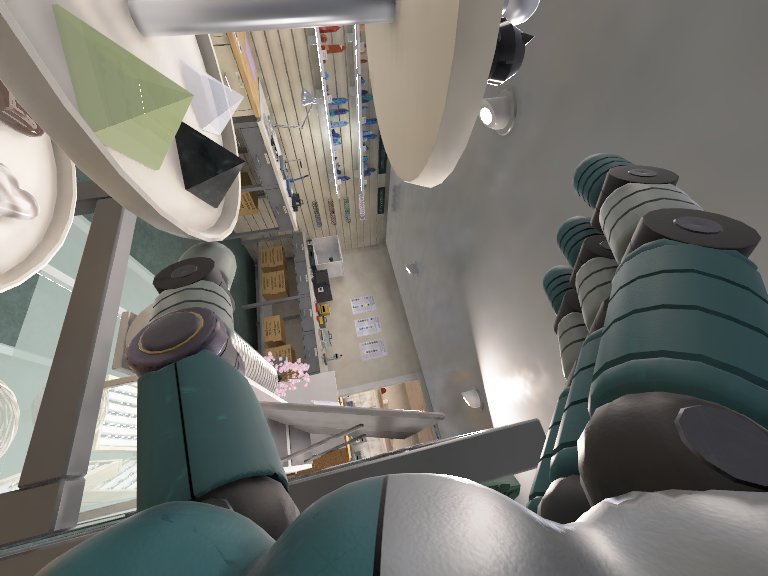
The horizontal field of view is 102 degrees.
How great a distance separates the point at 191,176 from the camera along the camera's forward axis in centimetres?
19.2

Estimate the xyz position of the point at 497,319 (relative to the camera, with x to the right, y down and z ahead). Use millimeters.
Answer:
(666, 185, 1807)

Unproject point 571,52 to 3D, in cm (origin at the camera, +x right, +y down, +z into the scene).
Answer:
(60.6, -76.1, 99.5)

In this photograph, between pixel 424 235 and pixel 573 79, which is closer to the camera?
pixel 573 79

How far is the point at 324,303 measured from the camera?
453.7 centimetres

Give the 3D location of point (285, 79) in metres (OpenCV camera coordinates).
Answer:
(-0.856, -1.811, 2.676)

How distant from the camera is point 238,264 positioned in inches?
157.22

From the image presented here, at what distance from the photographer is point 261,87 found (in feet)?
8.73

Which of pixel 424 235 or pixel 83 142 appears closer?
pixel 83 142

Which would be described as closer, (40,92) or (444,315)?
(40,92)

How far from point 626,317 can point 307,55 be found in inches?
127.00

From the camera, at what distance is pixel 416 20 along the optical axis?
0.517ft

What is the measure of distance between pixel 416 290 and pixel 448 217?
1.47 m

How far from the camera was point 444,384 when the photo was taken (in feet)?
10.40

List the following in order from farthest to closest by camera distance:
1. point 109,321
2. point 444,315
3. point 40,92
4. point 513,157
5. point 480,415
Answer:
1. point 444,315
2. point 480,415
3. point 513,157
4. point 109,321
5. point 40,92

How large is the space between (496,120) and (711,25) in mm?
747

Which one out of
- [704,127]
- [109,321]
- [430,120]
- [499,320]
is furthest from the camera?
[499,320]

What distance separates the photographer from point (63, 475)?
242 millimetres

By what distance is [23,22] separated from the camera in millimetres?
97

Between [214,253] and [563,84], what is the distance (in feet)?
4.28

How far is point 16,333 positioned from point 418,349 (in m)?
3.53

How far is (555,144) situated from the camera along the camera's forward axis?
3.711ft

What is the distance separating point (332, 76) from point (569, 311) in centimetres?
323.4
